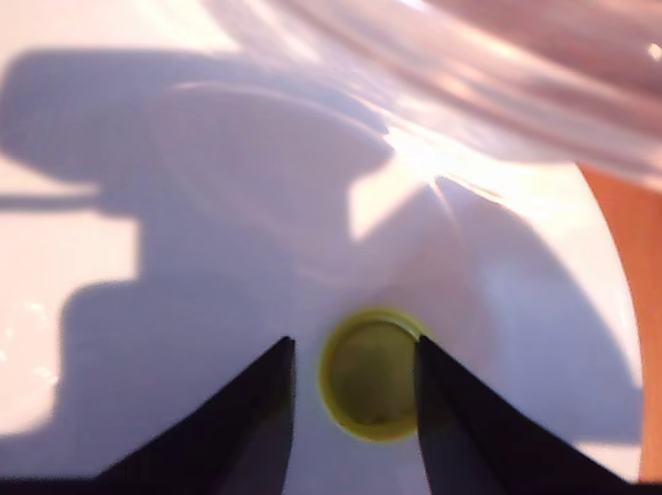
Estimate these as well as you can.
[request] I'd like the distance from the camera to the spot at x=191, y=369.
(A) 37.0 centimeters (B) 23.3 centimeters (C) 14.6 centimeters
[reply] C
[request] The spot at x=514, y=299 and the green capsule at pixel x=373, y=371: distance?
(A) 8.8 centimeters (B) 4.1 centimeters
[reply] B
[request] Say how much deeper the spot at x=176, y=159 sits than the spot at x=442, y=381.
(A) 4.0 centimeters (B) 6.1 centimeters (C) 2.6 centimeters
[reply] A
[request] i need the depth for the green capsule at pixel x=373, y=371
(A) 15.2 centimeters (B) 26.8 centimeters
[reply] A
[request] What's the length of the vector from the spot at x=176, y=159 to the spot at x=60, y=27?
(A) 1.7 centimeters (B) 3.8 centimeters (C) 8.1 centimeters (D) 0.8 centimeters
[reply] B
